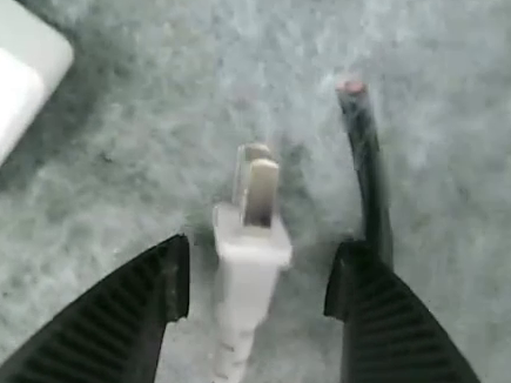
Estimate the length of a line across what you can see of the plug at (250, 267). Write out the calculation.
Actual size: about 1.6 cm
Edge pixels: (217, 267), (287, 267)
Size in the image = 287 - 217 = 70 px
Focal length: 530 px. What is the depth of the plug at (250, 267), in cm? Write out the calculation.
Depth = focal length * actual size / size in the image = 530 * 1.6 / 70 = 12.1 cm
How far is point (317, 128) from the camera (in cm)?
11.7
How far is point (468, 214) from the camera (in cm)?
12.5
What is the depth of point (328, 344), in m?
0.141
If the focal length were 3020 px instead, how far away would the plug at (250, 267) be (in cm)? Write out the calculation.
Depth = focal length * actual size / size in the image = 3020 * 1.6 / 70 = 69.0 cm
